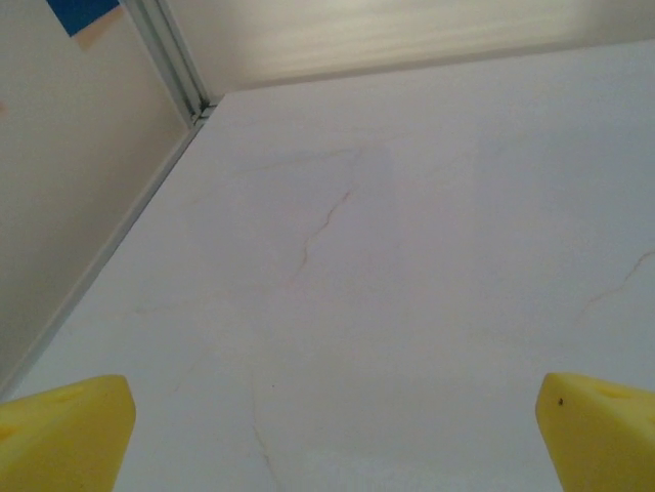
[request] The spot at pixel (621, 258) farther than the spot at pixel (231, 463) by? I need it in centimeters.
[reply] 3.3 cm
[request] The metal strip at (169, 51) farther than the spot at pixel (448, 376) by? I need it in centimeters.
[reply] 30.6 cm
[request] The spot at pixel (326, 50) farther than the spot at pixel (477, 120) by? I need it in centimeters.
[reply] 13.1 cm
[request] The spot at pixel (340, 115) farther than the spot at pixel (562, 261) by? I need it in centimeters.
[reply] 18.6 cm
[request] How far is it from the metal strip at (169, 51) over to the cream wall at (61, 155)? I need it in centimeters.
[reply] 21.9 cm
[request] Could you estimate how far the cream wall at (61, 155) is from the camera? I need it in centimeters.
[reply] 38.8 cm
